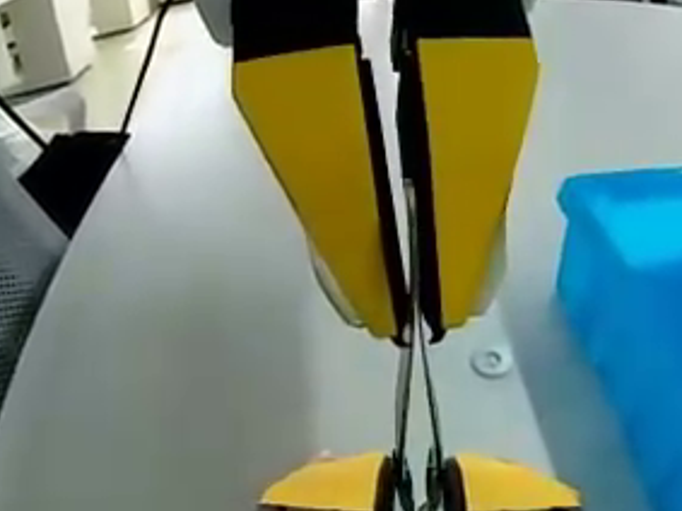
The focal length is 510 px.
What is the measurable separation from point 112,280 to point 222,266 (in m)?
0.06

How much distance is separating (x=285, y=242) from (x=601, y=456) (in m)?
0.17

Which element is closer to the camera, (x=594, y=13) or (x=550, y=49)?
(x=550, y=49)

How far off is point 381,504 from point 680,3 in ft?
6.81

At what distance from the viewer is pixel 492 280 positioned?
3.02 inches

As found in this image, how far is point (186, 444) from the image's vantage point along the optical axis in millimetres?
173

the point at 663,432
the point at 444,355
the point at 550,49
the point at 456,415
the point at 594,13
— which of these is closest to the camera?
the point at 663,432

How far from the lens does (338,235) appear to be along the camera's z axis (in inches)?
2.97

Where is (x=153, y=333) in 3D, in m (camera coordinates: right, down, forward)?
(-0.085, 0.035, 0.216)

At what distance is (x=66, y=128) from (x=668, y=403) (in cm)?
106.1

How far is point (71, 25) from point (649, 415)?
3.55 metres

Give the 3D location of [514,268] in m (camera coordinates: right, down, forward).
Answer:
(0.080, 0.007, 0.225)

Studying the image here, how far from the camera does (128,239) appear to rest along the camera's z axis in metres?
0.27

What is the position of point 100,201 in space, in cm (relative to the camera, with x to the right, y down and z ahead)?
(-15.9, -3.3, 30.5)

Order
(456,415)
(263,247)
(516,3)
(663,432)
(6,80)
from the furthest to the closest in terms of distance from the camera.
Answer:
(6,80) → (263,247) → (456,415) → (663,432) → (516,3)

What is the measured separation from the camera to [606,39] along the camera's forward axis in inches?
18.56

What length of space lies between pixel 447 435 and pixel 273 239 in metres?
0.14

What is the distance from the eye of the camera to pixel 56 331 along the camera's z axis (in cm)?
22.2

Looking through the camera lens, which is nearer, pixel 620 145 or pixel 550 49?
pixel 620 145

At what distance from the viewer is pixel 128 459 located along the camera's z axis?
0.17m

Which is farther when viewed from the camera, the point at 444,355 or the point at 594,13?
the point at 594,13

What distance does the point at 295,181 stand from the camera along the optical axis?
7.6 cm

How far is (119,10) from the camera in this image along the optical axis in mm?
3401
